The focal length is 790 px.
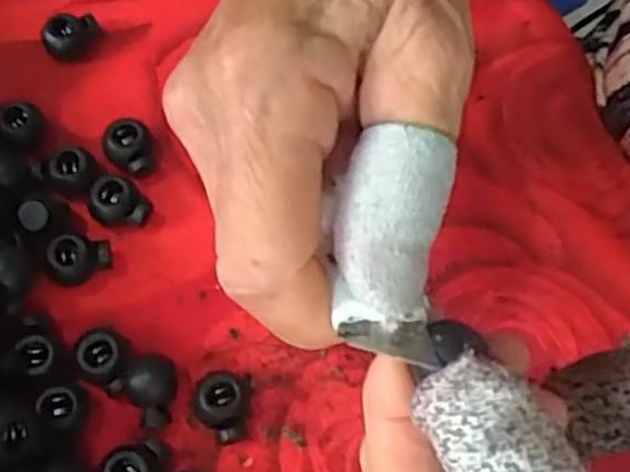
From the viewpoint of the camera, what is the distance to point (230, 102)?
0.503 ft

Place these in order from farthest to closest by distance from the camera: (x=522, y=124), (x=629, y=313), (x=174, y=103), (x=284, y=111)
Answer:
(x=522, y=124), (x=629, y=313), (x=174, y=103), (x=284, y=111)

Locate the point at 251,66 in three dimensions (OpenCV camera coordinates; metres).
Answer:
(-0.012, -0.033, 0.151)

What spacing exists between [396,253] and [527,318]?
9.6cm

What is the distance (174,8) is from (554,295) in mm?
159

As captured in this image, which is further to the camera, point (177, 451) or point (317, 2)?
point (177, 451)

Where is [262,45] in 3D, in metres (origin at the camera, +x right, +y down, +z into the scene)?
(-0.010, -0.037, 0.152)

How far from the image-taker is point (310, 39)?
15.6 centimetres

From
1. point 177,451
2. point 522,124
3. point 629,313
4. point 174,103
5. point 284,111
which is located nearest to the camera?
point 284,111

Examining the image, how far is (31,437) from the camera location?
0.195 meters

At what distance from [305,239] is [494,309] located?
0.104 meters

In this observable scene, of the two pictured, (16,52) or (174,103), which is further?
(16,52)

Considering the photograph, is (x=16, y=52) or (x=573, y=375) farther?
(x=16, y=52)

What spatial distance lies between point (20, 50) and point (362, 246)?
16.3 cm

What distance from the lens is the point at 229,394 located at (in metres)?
0.216

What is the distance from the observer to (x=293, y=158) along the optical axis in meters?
0.154

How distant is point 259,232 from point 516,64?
0.505ft

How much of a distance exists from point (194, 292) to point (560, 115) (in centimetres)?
13.5

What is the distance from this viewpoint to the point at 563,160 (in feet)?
0.874

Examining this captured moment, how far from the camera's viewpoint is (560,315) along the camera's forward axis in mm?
242

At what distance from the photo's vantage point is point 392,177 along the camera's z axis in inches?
6.27

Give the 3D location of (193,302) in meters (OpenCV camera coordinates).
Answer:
(-0.036, 0.020, 0.234)

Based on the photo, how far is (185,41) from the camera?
0.878 ft
